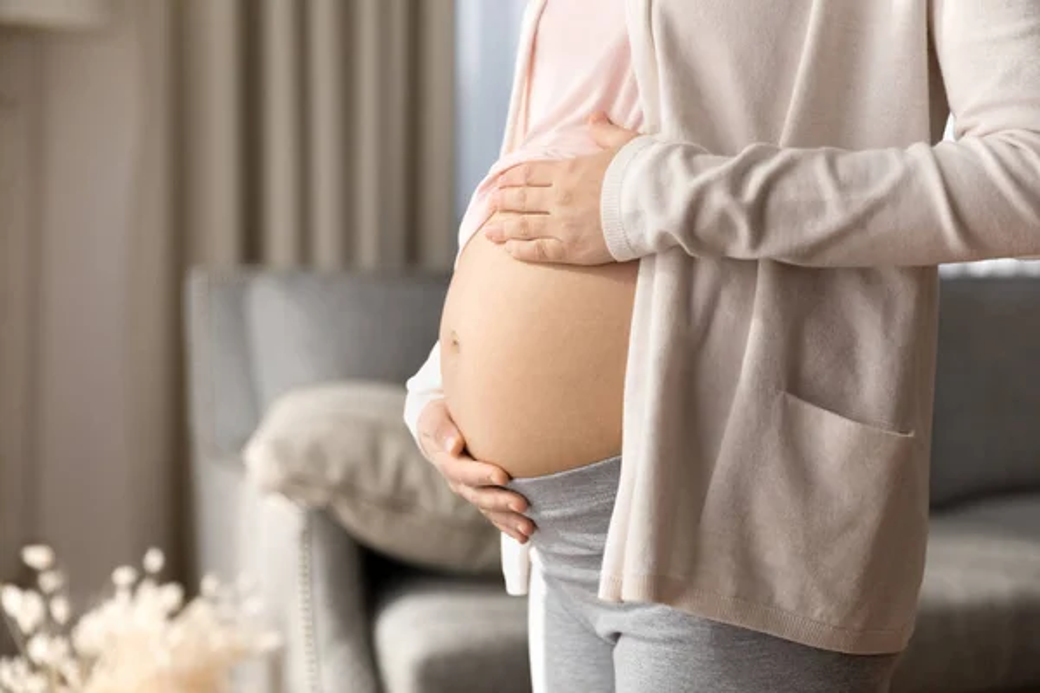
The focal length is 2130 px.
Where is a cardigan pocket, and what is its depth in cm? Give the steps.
Position in the image: (843, 517)
Edge pixels: (810, 402), (874, 629)
Size in the image = √((874 − 810)² + (629 − 402)²) = 236 px
True size ≈ 20.2 cm
Distance = focal length × true size ÷ size in the image = 2130 × 20.2 ÷ 236 = 182.3 cm
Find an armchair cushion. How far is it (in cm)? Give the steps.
Position in the image: (368, 475)
Edge pixels: (271, 406), (500, 569)
Size in the image = √((500 − 271)² + (569 − 406)²) = 281 px
True size ≈ 41.7 cm
Distance = focal length × true size ÷ size in the image = 2130 × 41.7 ÷ 281 = 316.1 cm
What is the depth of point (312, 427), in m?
3.159
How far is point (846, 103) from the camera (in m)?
1.861
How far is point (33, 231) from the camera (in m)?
4.385
